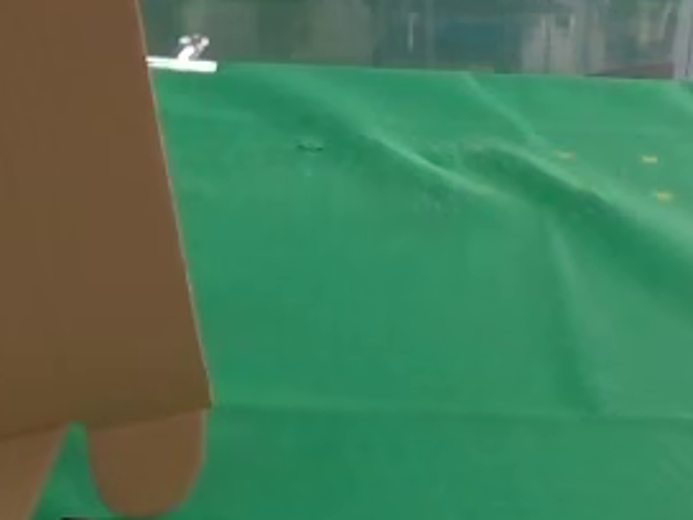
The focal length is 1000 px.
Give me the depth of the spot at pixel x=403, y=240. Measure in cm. 55.9 centimetres or so.
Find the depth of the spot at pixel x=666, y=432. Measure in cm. I'd say 41.9 centimetres.
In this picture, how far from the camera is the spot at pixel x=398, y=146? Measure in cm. Somewhere near 65.7 centimetres.
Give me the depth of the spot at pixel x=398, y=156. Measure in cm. It's 64.7 centimetres away.
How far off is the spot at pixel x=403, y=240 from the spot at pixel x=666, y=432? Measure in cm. approx 19.1 centimetres
